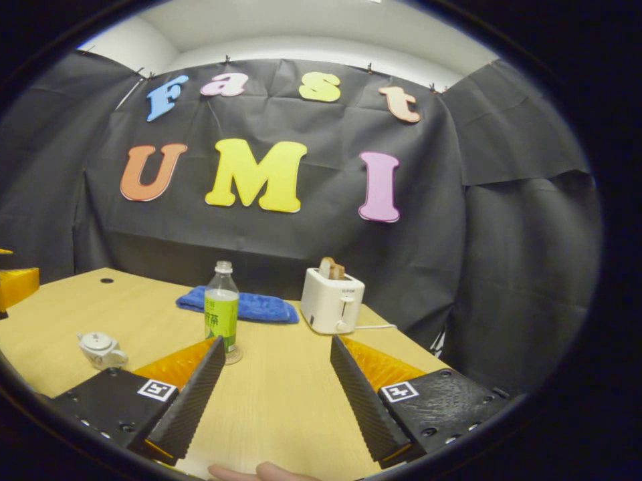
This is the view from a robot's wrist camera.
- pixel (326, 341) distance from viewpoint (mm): 485
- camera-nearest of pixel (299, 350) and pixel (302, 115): pixel (299, 350)
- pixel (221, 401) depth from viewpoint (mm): 212
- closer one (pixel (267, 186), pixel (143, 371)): pixel (143, 371)
